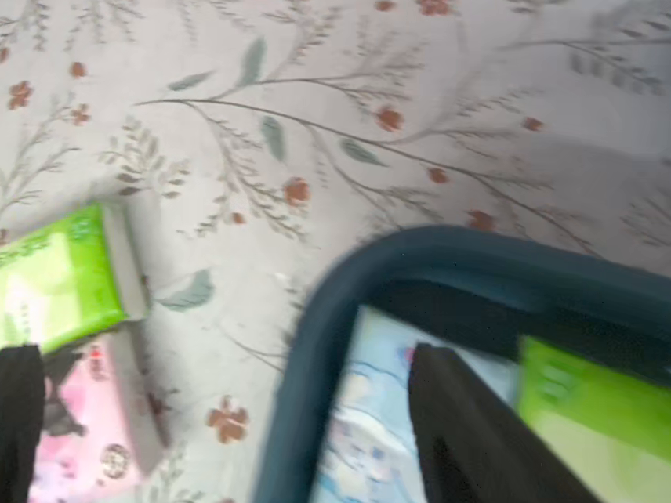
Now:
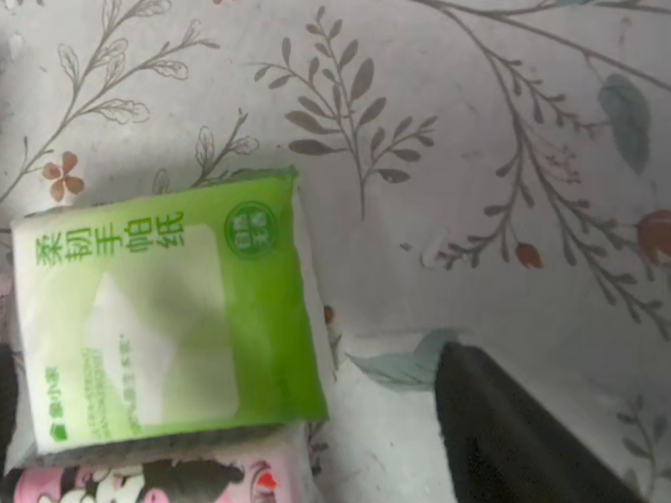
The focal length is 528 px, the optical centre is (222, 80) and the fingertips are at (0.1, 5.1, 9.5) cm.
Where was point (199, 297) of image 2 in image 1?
[58, 269]
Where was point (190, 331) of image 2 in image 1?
[55, 289]
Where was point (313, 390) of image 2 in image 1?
[119, 303]
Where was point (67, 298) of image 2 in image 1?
out of view
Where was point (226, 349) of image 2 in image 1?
[72, 293]
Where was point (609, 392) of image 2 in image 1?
[281, 279]
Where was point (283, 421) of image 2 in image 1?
[110, 328]
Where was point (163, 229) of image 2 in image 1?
[40, 241]
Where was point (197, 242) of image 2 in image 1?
[56, 241]
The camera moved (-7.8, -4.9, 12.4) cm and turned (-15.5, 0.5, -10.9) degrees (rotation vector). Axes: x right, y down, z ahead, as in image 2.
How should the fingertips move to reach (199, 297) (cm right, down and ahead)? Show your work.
Match in image 1: (58, 269)
Lens distortion: small
Corrected for the turn = (58, 269) rotated by (15.5, -0.5, 10.9) degrees = (43, 87)
Disparity in y = 87 - 297 = -210 px
Pixels from centre = 87 - 80 = 7 px
Depth = (focal length × move down - pixels from centre × move ahead) / disparity = (528 × (-4.9) - 7 × 12.4) / (-210) = (-2587.2 - 86.8) / (-210) = -2674 / (-210) = 12.7 cm
Right of the camera ≈ -0.6 cm
Down from the camera ≈ 4.9 cm
From the fingertips = (right, down, depth) - fingertips = (-0.6, 4.9, 12.7) - (0.1, 5.1, 9.5) = (-0.7, -0.2, 3.2) cm
Between the fingers? no
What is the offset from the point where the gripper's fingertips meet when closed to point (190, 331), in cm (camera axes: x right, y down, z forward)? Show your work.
Match in image 1: (55, 289)
Lens distortion: small
Corrected for the turn = (55, 289) rotated by (15.5, -0.5, 10.9) degrees = (38, 105)
Disparity in y = 105 - 331 = -226 px
Pixels from centre = 105 - 80 = 25 px
Depth = (focal length × move down - pixels from centre × move ahead) / disparity = (528 × (-4.9) - 25 × 12.4) / (-226) = (-2587.2 - 310) / (-226) = -2897.2 / (-226) = 12.8 cm
Right of the camera ≈ -0.8 cm
Down from the camera ≈ 5.7 cm
From the fingertips = (right, down, depth) - fingertips = (-0.8, 5.7, 12.8) - (0.1, 5.1, 9.5) = (-0.9, 0.6, 3.3) cm
Between the fingers? no
